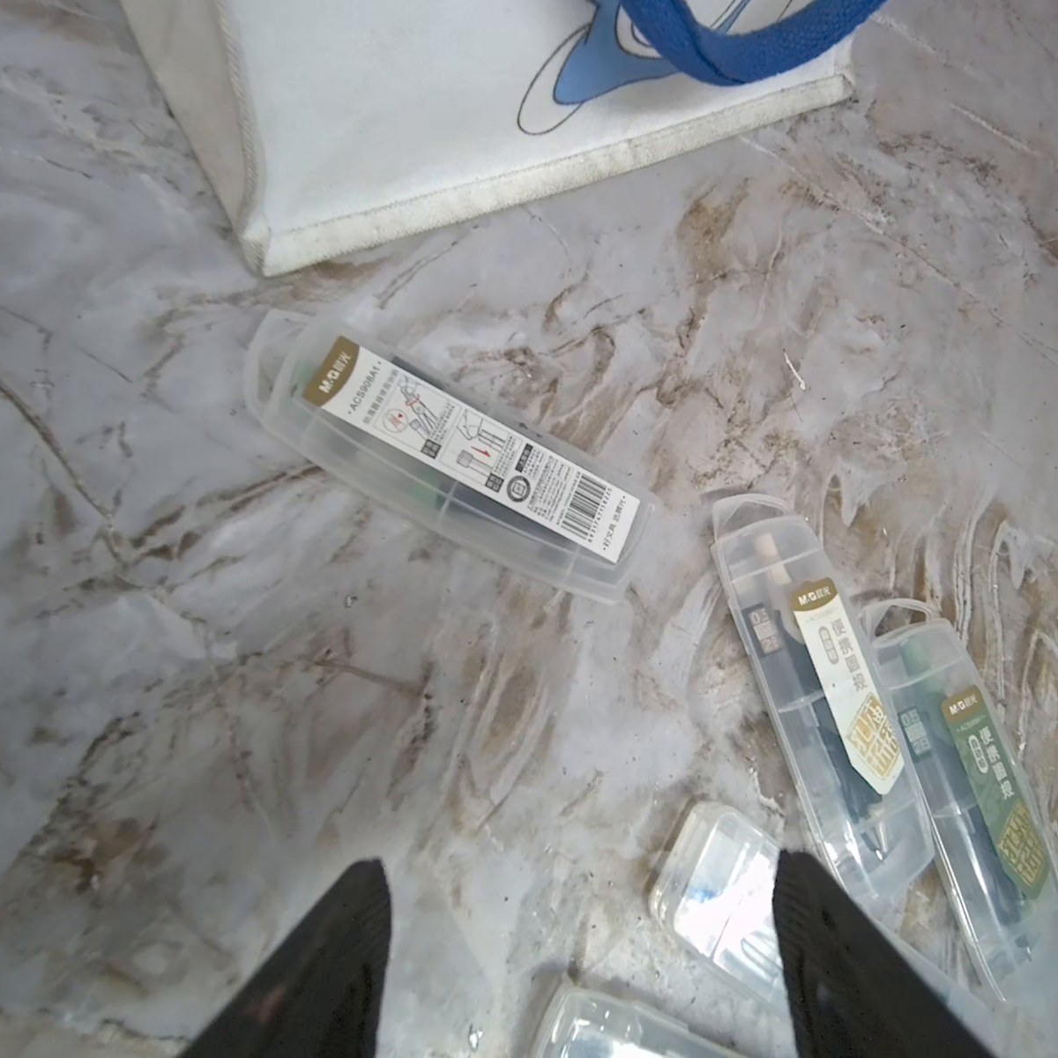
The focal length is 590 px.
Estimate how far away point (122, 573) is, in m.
0.173
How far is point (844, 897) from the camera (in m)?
0.082
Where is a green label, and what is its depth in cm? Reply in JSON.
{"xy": [989, 765], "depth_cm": 22.6}
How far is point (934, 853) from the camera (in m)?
0.227
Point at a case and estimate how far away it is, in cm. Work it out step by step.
Pixel: (436, 453)
Edges: (249, 350), (637, 561)
Size in pixels = √((637 - 249)² + (561 - 350)²) = 442 px
Actual size ≈ 14.6 cm
Depth = focal length × actual size / size in pixels = 590 × 14.6 / 442 = 19.5 cm
